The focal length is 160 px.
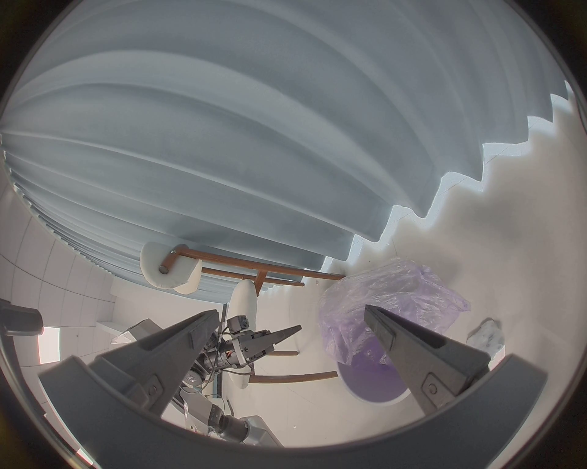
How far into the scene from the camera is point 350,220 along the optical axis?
481 millimetres

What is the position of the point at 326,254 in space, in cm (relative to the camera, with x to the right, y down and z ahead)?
(14.2, 8.3, 65.4)

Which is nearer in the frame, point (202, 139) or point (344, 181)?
point (202, 139)

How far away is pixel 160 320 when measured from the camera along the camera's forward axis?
2.608m

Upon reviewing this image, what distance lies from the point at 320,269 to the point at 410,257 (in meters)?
0.430

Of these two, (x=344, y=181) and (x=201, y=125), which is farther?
(x=344, y=181)

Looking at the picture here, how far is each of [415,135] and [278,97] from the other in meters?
0.321

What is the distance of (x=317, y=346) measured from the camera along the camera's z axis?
2.214 feet

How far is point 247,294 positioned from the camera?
1.665 feet

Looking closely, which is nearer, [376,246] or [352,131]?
[352,131]

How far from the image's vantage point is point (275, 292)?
1.288 m

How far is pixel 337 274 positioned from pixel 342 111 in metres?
0.622

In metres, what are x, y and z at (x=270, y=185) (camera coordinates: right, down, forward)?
(-0.053, -0.118, 0.371)

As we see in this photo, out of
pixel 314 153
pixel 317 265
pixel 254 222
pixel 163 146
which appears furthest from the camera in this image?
pixel 317 265

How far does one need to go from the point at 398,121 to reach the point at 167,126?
488 millimetres

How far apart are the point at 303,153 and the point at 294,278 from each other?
0.754m

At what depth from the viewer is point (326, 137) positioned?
0.921 ft

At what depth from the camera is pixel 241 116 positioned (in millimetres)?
275

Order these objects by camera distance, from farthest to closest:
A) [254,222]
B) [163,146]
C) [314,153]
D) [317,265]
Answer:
[317,265] → [254,222] → [314,153] → [163,146]

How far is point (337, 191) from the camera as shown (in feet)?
1.404

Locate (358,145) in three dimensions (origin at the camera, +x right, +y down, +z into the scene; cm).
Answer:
(12.8, -17.3, 27.0)

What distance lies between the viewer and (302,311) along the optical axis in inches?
35.34

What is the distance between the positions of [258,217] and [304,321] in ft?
2.215
